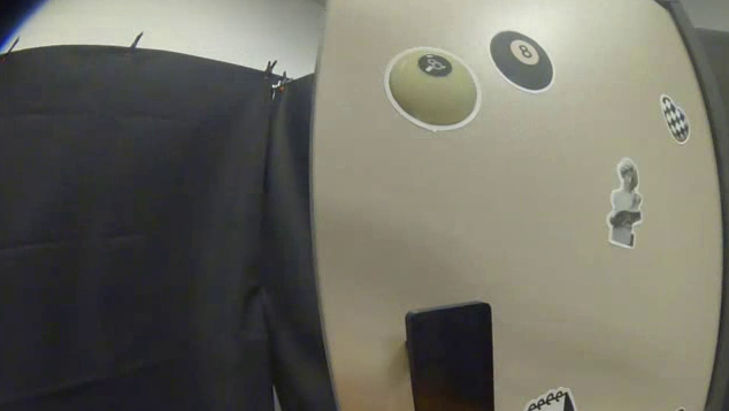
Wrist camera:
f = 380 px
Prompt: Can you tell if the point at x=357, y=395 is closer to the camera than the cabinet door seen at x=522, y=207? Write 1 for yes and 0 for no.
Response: 1

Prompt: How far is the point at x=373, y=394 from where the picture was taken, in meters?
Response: I'd say 0.117 m.

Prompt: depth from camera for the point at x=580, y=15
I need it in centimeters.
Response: That's 19.3 cm.

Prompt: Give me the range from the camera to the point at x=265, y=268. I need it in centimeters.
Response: About 94.2 cm.

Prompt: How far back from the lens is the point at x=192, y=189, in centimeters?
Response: Roughly 87.6 cm from the viewpoint.

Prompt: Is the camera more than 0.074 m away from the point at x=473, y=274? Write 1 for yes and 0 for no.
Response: 1

